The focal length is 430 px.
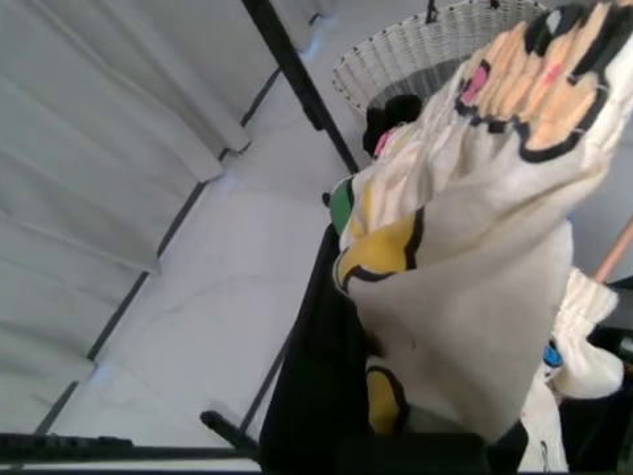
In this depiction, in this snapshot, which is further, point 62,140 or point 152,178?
point 152,178

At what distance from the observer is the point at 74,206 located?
1.272 meters

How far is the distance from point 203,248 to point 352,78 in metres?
0.782

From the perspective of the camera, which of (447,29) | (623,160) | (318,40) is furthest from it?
(318,40)

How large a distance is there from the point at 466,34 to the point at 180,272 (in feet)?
3.649

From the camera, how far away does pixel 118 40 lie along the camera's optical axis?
1.189 meters

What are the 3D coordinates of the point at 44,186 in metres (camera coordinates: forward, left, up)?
(1.200, 0.751, 0.140)

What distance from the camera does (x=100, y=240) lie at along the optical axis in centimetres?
132.7

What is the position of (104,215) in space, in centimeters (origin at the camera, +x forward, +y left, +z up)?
(135.4, 65.9, 6.8)

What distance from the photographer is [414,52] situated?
1000 millimetres

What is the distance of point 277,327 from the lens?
124.8 cm

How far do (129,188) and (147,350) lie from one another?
20.73 inches

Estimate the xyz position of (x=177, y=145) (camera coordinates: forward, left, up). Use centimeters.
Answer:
(144.9, 46.3, 30.7)

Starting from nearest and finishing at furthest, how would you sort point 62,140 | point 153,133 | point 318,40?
point 62,140 → point 153,133 → point 318,40

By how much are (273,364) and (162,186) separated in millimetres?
735

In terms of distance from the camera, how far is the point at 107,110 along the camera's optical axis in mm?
1283

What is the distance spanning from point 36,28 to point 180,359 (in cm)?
96.6

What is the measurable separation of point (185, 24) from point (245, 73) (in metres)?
0.306

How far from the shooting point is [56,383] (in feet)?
4.366

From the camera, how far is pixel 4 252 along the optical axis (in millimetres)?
1172

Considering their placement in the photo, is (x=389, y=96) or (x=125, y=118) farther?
(x=125, y=118)

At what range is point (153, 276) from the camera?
4.919 ft

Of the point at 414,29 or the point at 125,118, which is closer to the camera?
the point at 414,29
